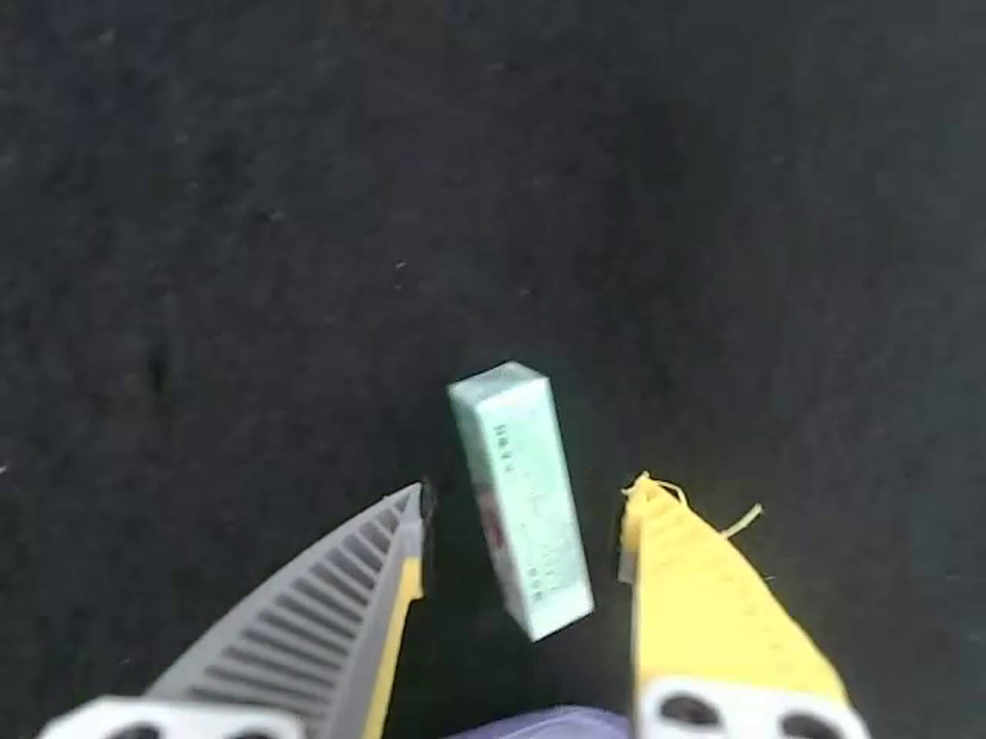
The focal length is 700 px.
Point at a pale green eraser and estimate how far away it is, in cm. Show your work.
Pixel: (523, 498)
Edge pixels: (493, 368), (561, 629)
Apparent size = √((561 - 493)² + (629 - 368)²) = 270 px
True size ≈ 6.4 cm
Depth = focal length × true size / apparent size = 700 × 6.4 / 270 = 16.6 cm
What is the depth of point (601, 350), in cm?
17.9
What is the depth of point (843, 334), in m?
0.215
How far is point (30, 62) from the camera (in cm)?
11.7
